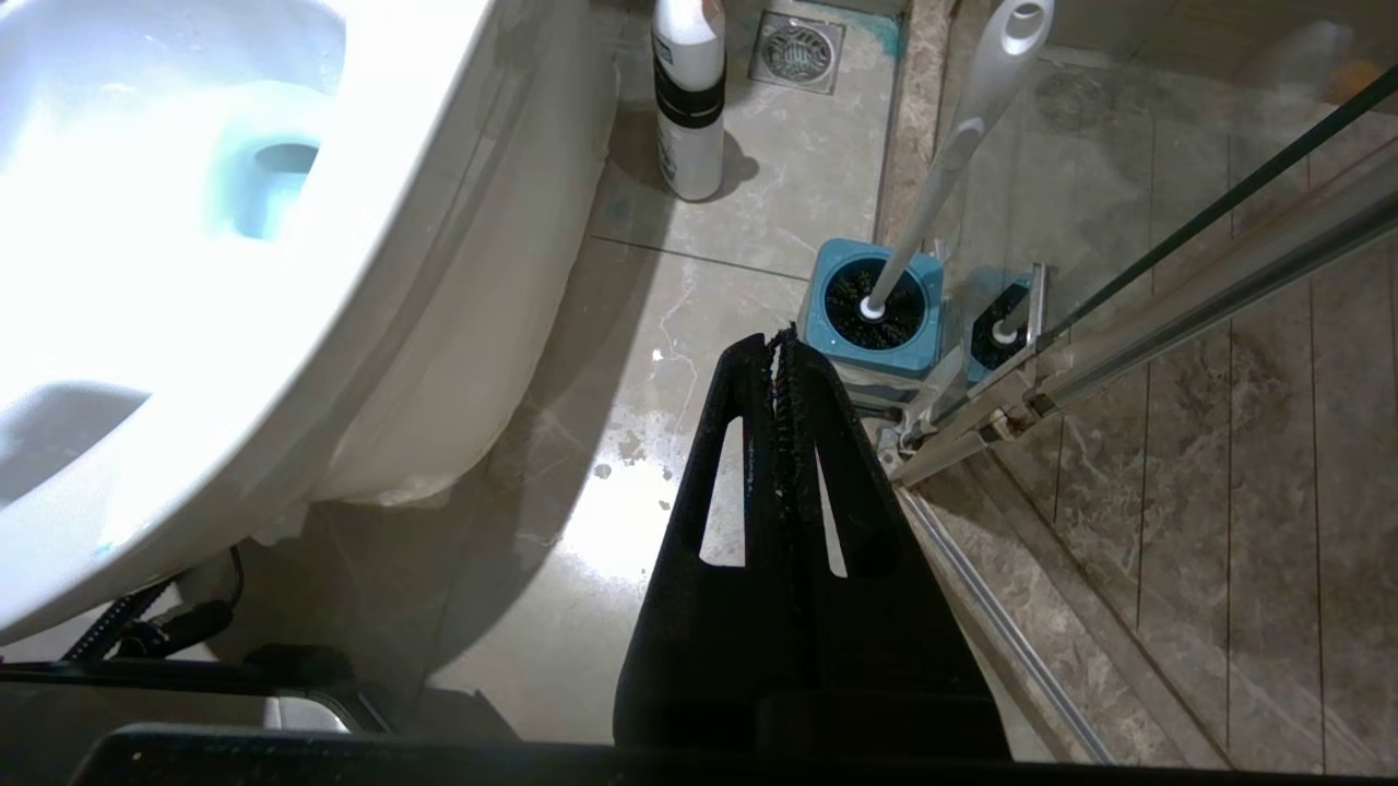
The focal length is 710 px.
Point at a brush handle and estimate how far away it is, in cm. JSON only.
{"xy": [961, 143], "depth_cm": 35.0}
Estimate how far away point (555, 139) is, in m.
0.621
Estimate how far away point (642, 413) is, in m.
0.675
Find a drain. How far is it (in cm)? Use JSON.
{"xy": [797, 45], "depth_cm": 79.5}
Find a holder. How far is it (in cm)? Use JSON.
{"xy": [874, 311], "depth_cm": 53.5}
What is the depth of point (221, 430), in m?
0.271
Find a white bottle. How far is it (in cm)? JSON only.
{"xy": [690, 99], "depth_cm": 58.9}
